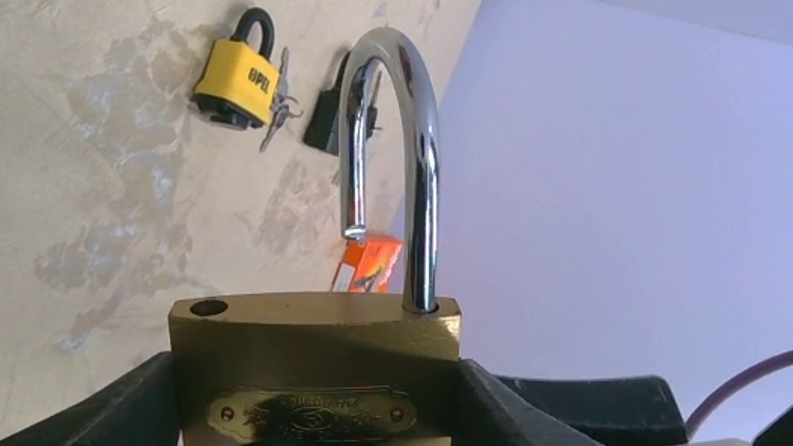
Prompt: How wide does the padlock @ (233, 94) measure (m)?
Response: 0.043 meters

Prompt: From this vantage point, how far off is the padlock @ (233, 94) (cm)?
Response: 32.4 centimeters

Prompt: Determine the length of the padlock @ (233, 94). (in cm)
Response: 7.0 centimeters

